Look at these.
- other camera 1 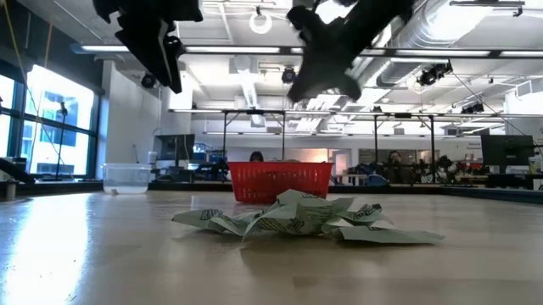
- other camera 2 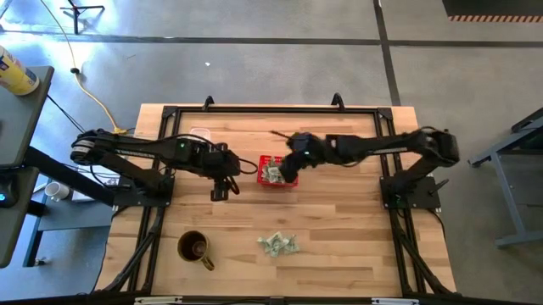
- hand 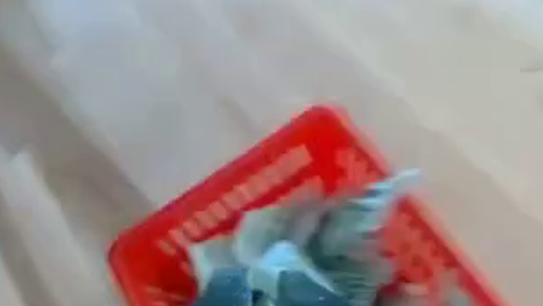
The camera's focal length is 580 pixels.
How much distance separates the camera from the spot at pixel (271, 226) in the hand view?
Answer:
The spot at pixel (271, 226) in the hand view appears at a camera distance of 23.3cm.
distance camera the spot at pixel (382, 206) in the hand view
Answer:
In camera coordinates, the spot at pixel (382, 206) in the hand view has a depth of 22.4cm.
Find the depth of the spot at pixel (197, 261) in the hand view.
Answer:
Along the camera's viewing axis, the spot at pixel (197, 261) in the hand view is 23.9cm out.
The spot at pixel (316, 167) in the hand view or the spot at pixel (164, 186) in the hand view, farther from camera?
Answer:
From the camera's viewpoint, the farther of the spot at pixel (316, 167) in the hand view and the spot at pixel (164, 186) in the hand view is the spot at pixel (164, 186) in the hand view.
